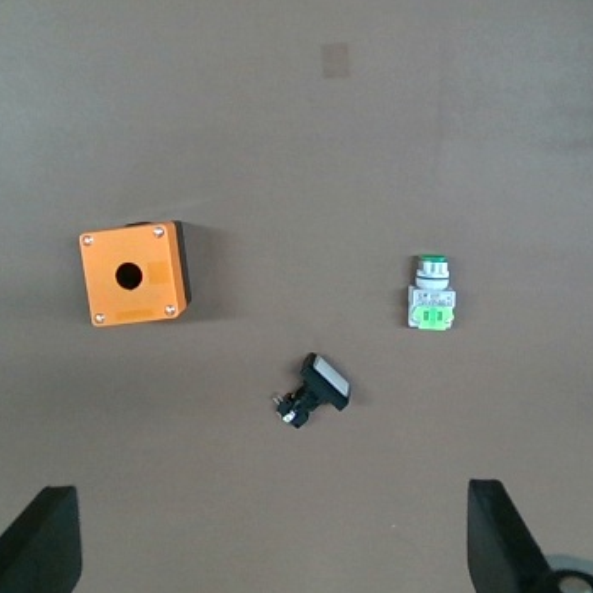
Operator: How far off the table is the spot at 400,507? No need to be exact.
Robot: Approximately 0 in.
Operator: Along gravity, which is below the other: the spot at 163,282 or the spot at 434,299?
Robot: The spot at 434,299.
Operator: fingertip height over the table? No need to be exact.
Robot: Approximately 17 in.
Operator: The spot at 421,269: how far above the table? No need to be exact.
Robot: Approximately 1 in.
